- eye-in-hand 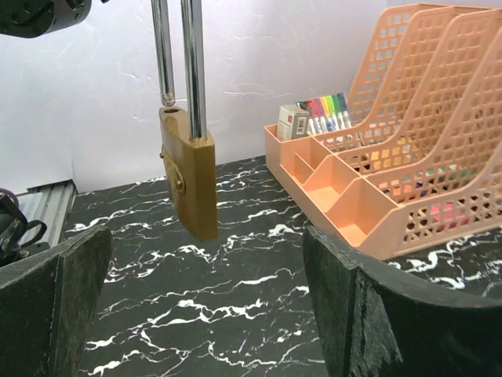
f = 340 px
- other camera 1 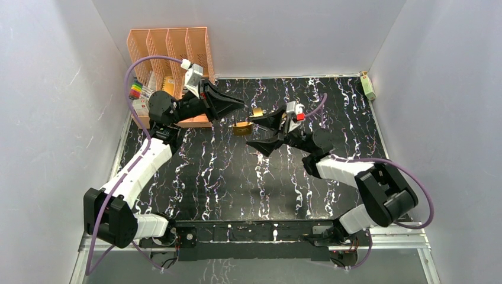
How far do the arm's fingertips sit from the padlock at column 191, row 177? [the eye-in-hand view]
2.8 centimetres
